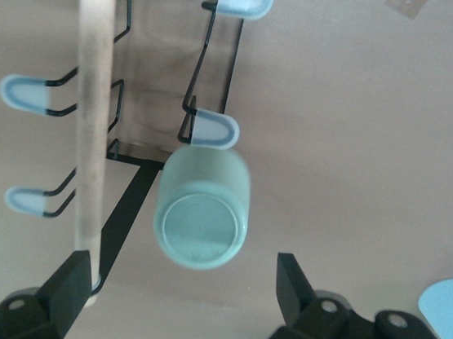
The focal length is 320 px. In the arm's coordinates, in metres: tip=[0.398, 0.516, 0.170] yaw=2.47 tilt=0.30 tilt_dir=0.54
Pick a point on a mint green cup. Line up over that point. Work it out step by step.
Mint green cup: at (204, 188)
Spot straight below the gripper: (196, 216)
Offset right in the image ≈ 0.005 m
Offset up in the image ≈ 0.018 m
Image right, in the arm's axes = (cos(yaw), sin(yaw)) = (cos(2.47), sin(2.47)) = (-0.783, 0.622)
Image up, in the arm's axes = (-sin(yaw), cos(yaw)) = (-0.622, -0.783)
Move = offset right × image right + offset up × image up = 0.005 × (-0.783, 0.622) + 0.018 × (-0.622, -0.783) = (-0.015, -0.011) m
New position = tip + move = (0.398, 0.516) + (-0.015, -0.011) = (0.383, 0.505) m
Distance to move = √((-0.015)² + (-0.011)²) = 0.019 m
Already lined up (within 0.02 m)? 0.019 < 0.02, so yes
